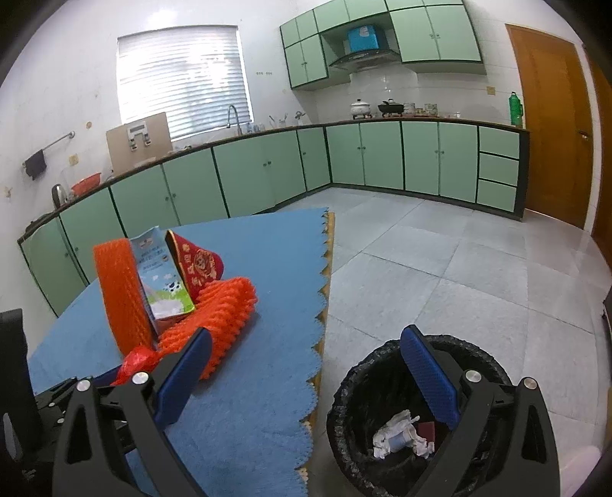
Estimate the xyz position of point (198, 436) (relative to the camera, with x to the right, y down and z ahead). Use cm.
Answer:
(-8.5, 14.0, 13.0)

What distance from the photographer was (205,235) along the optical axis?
486 mm

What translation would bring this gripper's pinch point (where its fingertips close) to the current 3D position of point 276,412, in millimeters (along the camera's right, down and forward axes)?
(-24, 76, 16)

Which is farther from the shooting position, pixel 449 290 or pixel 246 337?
pixel 449 290

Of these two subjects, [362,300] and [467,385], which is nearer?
[467,385]

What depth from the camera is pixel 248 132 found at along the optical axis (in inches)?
88.96

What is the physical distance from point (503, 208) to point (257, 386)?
2.163m

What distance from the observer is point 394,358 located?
0.400 metres

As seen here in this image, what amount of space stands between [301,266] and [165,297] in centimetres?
17.4

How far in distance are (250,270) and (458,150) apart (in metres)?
2.009

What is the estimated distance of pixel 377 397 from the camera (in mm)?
416

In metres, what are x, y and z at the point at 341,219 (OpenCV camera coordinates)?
(0.268, -0.312, 1.790)

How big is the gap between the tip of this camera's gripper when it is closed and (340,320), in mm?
802

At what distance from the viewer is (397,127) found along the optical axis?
1.795 meters

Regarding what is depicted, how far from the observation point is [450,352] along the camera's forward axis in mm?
377

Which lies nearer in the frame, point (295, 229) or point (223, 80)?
point (295, 229)

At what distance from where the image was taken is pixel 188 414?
14.6cm

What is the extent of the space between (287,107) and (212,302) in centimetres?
303.2

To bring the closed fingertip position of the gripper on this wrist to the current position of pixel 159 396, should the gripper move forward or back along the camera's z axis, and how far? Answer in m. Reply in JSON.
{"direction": "back", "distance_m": 0.069}

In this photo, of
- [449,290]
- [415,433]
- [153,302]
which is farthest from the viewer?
[449,290]

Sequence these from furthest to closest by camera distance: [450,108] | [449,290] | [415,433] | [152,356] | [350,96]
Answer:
[350,96], [450,108], [449,290], [415,433], [152,356]

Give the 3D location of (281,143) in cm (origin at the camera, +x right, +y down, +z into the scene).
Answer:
(-24.3, -110.7, 203.9)

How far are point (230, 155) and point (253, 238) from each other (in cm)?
162.2

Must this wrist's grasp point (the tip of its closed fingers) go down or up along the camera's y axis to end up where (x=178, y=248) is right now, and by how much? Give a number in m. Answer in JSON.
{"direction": "up", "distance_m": 0.049}

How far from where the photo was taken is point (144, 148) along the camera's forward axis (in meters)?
1.357

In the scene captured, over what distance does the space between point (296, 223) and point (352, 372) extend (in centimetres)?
29.2

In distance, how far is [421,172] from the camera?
1861mm
